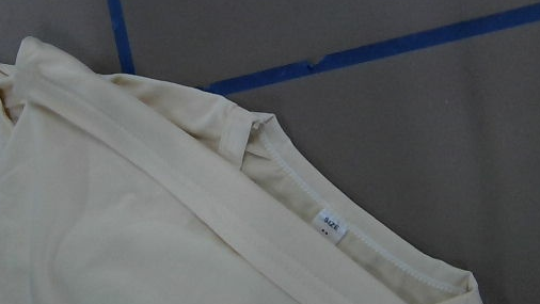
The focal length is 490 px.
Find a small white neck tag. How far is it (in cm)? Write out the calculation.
Location: (327, 222)
Edge pixels: (316, 215), (343, 236)
Size in pixels = √((343 - 316)² + (236 - 215)²) = 34 px
Real size ≈ 2.1 cm
Distance from the camera = focal length × real size / size in pixels = 490 × 2.1 / 34 = 30.3 cm
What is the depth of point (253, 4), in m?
0.32
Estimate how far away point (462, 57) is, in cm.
28.8
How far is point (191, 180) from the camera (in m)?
0.32
